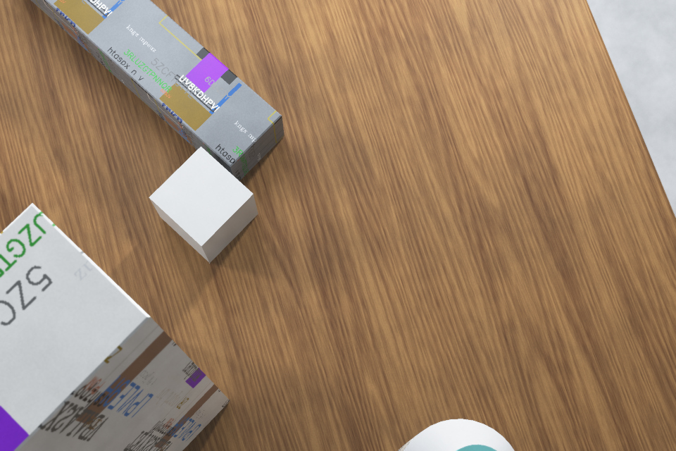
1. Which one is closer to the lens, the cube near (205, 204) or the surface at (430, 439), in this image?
surface at (430, 439)
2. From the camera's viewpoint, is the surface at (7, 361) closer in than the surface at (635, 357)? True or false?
True
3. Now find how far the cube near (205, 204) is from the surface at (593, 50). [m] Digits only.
0.278
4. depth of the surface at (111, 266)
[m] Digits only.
0.640
